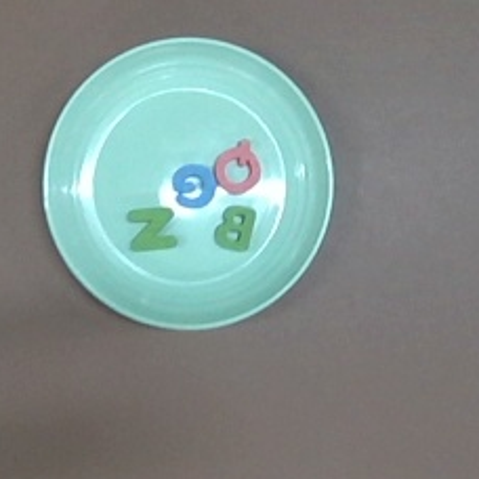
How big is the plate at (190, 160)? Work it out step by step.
True span ≈ 19.7 cm
Opposite edges: (189, 38), (189, 328)
Apparent span = 328 - 38 = 290 px
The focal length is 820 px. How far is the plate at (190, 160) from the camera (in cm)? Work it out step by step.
Depth = focal length * true span / apparent span = 820 * 19.7 / 290 = 55.7 cm
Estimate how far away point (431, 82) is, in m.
0.57
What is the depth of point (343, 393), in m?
0.58
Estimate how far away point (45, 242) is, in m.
0.58
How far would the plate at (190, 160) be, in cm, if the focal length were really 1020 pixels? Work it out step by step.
Depth = focal length * true span / apparent span = 1020 * 19.7 / 290 = 69.3 cm
